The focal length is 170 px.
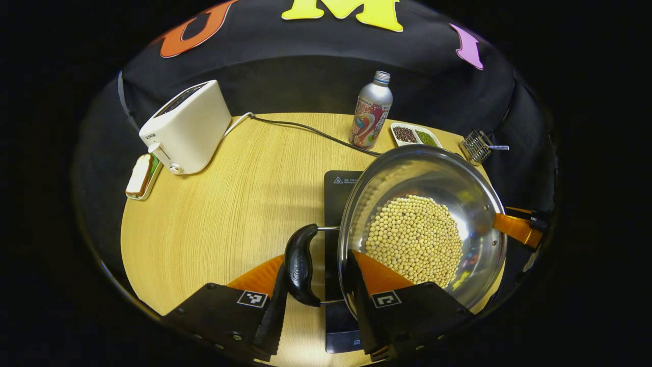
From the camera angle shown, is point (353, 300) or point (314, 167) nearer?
point (353, 300)

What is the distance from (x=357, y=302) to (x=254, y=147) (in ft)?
1.150

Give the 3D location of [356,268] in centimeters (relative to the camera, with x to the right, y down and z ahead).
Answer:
(2.3, 7.0, 10.5)

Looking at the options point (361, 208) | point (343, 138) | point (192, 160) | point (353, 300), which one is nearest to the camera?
point (353, 300)

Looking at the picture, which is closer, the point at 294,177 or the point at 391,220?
the point at 391,220

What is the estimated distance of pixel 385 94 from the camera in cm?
21.7

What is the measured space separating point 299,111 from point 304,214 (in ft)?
1.089

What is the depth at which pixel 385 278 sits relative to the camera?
3.38 inches

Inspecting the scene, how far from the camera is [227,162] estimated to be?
0.982 feet

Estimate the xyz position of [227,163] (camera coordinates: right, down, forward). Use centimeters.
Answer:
(-20.6, -5.2, 29.8)

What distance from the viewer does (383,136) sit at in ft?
1.180

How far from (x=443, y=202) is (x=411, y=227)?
83 millimetres

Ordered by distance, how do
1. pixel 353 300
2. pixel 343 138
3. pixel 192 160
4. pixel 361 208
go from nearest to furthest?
pixel 353 300 < pixel 361 208 < pixel 192 160 < pixel 343 138

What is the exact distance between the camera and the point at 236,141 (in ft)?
1.081

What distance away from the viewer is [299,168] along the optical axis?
0.300 m

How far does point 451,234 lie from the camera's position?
0.186 metres

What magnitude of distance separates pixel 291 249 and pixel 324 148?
0.259 meters

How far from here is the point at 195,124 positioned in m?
0.209

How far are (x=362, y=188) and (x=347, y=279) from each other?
0.295 feet

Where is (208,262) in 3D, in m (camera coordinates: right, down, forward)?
(-0.201, 0.150, 0.197)

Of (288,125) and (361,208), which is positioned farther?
(288,125)

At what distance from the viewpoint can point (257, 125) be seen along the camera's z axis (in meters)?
0.365

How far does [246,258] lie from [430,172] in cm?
31.1
